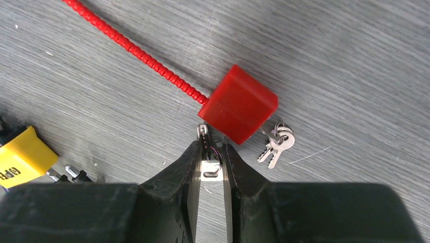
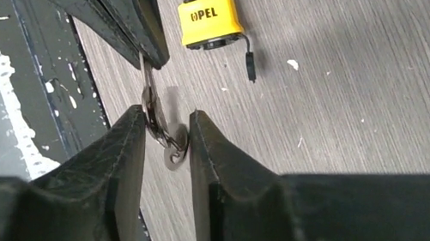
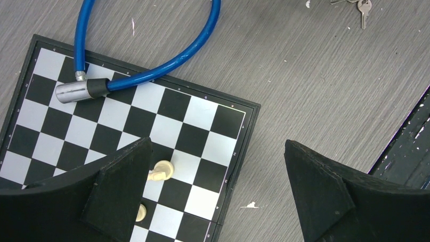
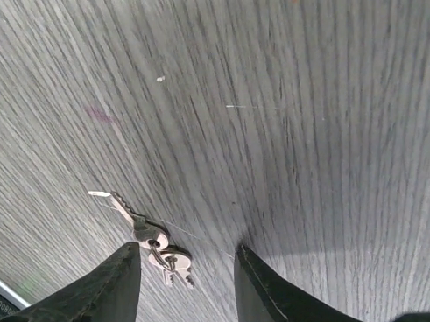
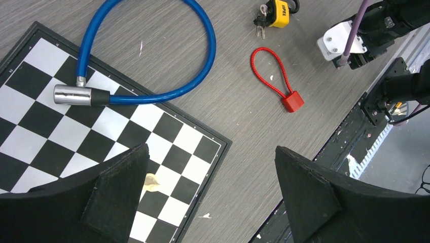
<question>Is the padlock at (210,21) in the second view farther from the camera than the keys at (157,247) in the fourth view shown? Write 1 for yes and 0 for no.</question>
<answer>1</answer>
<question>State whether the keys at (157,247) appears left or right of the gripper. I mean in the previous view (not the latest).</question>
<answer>Left</answer>
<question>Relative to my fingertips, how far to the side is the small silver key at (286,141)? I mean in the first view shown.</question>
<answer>1.9 in right</answer>
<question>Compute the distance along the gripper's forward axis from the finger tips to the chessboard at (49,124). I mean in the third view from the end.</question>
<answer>Approximately 4.0 in</answer>
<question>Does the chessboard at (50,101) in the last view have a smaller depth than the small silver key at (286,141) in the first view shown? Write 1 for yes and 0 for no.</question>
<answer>0</answer>
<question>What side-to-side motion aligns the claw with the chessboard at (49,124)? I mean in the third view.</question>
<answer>8.8 in left</answer>
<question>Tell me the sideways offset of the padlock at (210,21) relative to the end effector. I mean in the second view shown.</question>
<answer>1.2 in right</answer>
